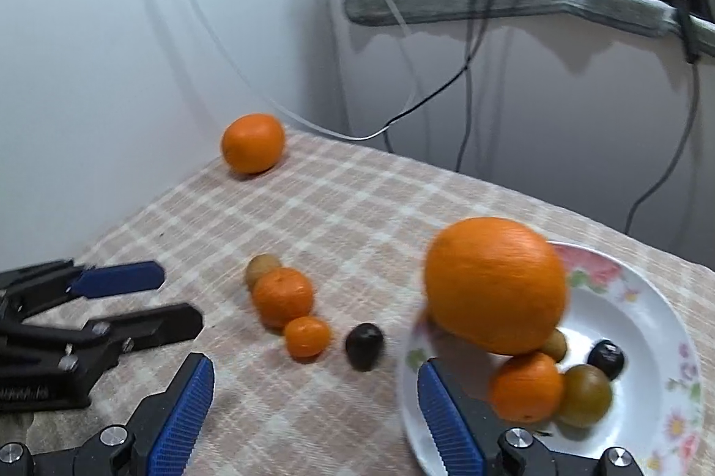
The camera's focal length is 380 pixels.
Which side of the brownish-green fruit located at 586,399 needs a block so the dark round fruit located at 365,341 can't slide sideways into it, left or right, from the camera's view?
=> Left.
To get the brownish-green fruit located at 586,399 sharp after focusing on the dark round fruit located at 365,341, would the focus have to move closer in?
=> Yes.
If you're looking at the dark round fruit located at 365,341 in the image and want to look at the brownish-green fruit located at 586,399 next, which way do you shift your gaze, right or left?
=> Right.
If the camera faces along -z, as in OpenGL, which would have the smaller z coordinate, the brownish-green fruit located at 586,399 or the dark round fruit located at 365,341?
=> The dark round fruit.
